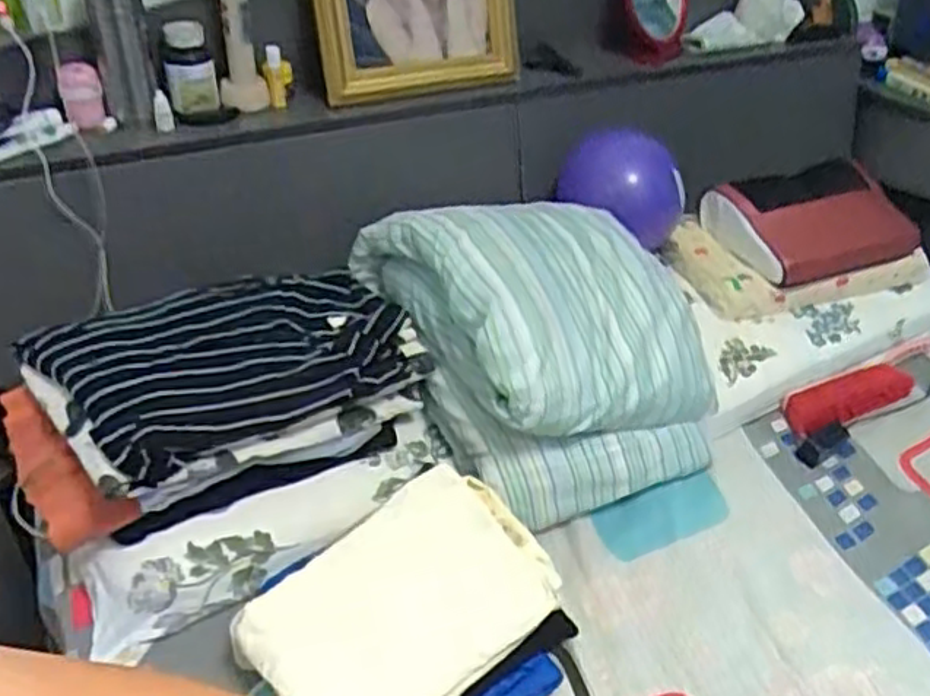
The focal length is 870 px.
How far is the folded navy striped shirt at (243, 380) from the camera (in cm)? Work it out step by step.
Opposite edges: (65, 430), (408, 316)
Physical size ≈ 42.4 cm
Apparent size = √((408 − 65)² + (430 − 316)²) = 361 px
Depth = focal length × physical size / apparent size = 870 × 42.4 / 361 = 102.2 cm
